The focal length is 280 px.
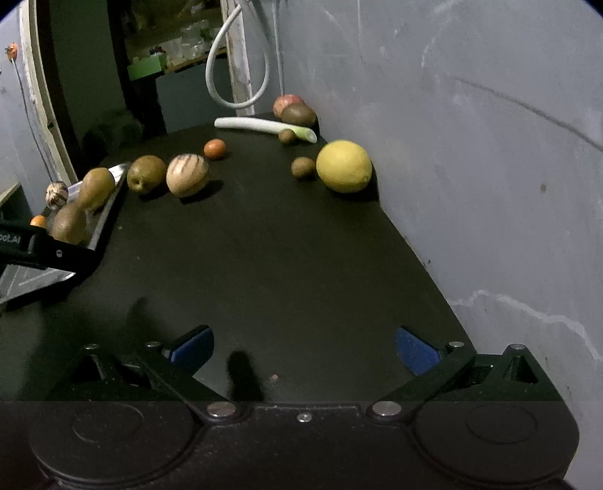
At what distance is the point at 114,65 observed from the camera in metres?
1.309

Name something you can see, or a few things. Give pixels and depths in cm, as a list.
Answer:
- lemon (344, 166): 26.2 cm
- grey wall (470, 132): 13.4 cm
- white hose (210, 70): 58.6 cm

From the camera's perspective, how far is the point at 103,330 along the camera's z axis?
0.183m

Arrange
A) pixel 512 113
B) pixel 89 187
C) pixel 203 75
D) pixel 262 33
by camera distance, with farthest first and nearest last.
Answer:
1. pixel 203 75
2. pixel 262 33
3. pixel 89 187
4. pixel 512 113

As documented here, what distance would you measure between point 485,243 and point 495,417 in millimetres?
129

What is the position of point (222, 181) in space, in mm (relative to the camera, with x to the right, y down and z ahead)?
(-106, -98, 342)

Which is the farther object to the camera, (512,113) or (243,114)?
(243,114)

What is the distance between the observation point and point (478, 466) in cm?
3.3

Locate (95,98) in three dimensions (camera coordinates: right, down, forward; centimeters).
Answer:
(-146.3, -112.0, 131.9)

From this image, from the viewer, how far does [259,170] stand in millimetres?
358

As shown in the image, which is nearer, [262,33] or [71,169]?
[262,33]

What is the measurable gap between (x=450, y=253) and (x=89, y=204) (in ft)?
1.418

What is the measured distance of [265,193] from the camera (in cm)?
31.2

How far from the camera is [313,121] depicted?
0.446 meters

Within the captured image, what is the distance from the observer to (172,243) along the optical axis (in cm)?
25.9

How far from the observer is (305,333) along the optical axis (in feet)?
0.595

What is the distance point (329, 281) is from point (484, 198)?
12.5 cm

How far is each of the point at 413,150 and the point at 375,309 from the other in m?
0.127
